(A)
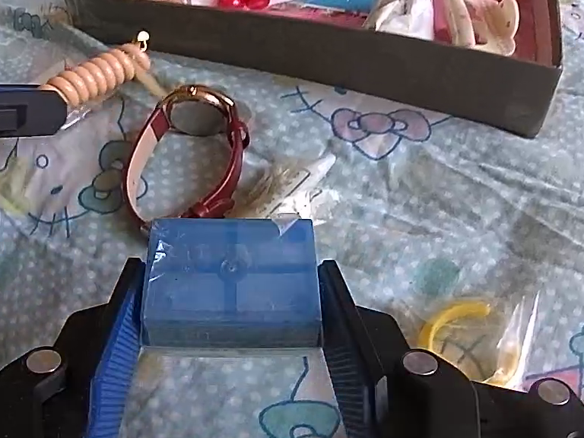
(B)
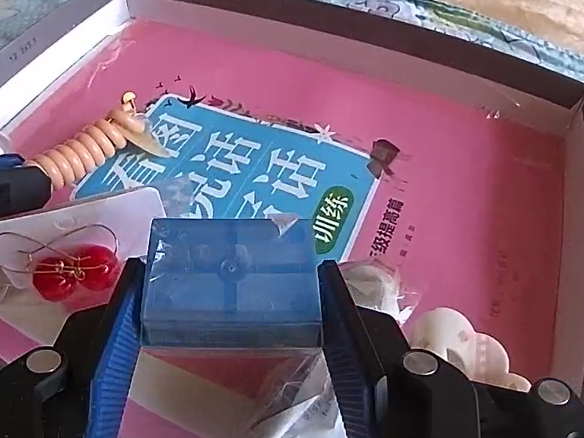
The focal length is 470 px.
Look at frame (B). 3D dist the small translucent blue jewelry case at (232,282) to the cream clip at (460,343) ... 0.077 m.
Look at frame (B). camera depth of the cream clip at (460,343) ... 0.122 m.
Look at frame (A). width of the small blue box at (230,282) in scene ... 0.041 m.
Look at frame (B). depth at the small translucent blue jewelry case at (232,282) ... 0.105 m.
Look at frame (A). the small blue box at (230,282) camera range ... 0.106 m.
